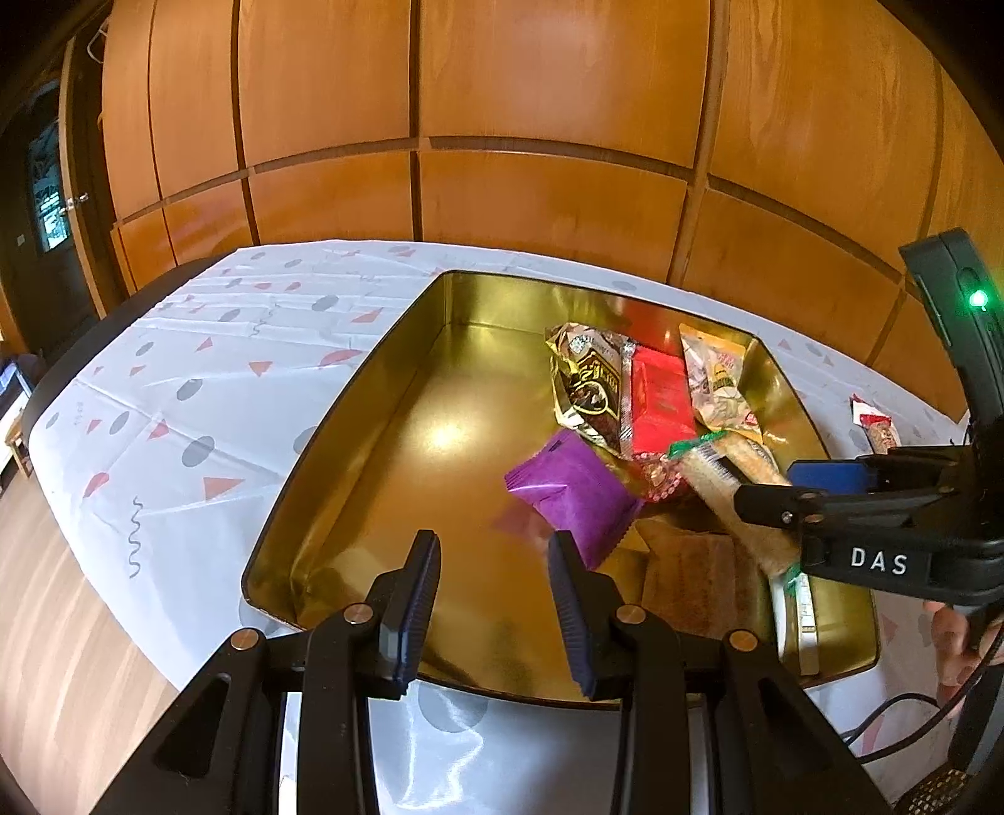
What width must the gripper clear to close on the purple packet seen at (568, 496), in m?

approx. 0.039 metres

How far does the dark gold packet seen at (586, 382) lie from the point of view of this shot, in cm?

approx. 22.9 centimetres

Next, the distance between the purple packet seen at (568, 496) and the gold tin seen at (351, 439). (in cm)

approx. 11.6 centimetres

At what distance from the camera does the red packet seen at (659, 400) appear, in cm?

approx. 24.6 centimetres

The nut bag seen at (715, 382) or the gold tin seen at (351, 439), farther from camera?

the nut bag

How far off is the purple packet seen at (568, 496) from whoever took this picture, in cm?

approx. 17.1 centimetres

